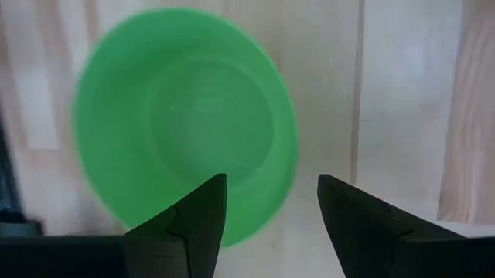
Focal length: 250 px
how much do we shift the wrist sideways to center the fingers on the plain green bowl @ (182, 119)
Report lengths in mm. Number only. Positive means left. 54
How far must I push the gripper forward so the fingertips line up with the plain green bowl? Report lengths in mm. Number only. 63
